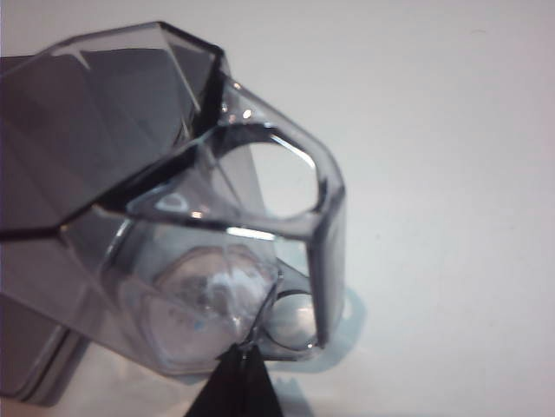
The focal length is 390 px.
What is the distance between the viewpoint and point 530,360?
0.446ft

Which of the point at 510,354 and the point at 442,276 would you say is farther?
the point at 442,276

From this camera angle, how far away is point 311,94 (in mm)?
255

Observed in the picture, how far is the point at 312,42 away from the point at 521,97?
0.485 ft

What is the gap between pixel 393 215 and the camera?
18.4 centimetres

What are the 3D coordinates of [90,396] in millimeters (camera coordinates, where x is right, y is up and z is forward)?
(-76, -75, 157)

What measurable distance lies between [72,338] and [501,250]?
18.0cm

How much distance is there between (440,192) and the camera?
18.7 cm

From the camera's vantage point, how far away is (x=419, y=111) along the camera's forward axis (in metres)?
0.225

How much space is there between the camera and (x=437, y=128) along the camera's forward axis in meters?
0.214

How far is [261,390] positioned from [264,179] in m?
0.144

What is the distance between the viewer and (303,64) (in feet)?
0.913

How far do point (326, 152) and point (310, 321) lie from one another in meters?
0.096

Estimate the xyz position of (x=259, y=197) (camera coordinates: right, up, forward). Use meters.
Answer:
(-0.012, 0.005, 0.207)

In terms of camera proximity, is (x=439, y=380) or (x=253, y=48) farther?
(x=253, y=48)

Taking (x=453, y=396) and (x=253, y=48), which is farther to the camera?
(x=253, y=48)

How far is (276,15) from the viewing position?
0.333 meters
